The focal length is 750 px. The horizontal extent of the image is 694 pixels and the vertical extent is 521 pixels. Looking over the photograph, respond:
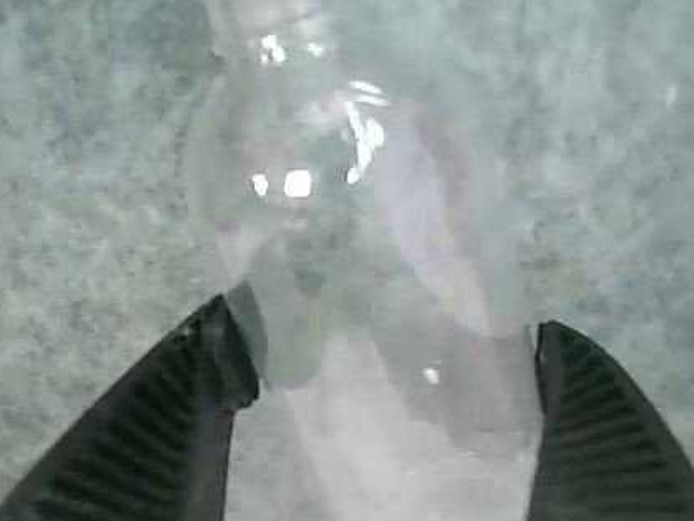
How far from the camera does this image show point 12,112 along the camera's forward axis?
5.08 inches

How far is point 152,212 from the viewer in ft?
0.45

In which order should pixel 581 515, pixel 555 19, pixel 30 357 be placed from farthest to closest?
pixel 30 357 > pixel 555 19 > pixel 581 515

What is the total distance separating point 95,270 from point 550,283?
84 millimetres

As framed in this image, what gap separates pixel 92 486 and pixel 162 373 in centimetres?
2.3

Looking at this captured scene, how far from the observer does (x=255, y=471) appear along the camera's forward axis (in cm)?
16.6

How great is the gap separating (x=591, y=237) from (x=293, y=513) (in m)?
0.09

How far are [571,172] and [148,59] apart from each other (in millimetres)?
73

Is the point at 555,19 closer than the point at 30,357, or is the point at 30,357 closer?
the point at 555,19

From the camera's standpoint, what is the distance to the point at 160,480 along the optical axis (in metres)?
0.09

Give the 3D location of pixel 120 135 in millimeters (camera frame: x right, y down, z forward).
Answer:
(-39, -22, 129)

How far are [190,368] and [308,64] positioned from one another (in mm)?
52

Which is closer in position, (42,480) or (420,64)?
(42,480)

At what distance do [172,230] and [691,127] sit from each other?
91 mm

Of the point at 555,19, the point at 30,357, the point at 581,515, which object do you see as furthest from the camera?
the point at 30,357

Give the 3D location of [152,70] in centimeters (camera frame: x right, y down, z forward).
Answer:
(-3.2, -3.1, 12.3)

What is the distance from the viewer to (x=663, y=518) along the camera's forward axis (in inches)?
3.36

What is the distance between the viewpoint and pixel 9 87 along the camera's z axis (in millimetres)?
127

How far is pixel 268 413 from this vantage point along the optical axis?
15.8 cm

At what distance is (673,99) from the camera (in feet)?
0.39

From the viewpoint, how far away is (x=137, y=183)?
0.13m

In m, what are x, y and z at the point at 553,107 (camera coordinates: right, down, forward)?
(0.034, -0.025, 0.121)
